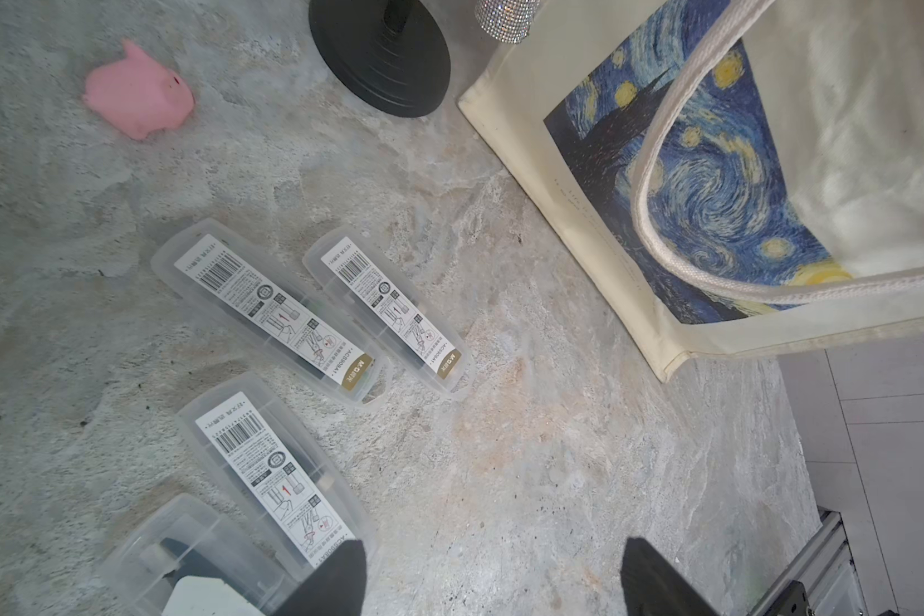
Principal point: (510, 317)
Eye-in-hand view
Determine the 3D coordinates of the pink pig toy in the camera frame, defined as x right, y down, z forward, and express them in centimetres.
(-18.7, -12.0, 19.5)

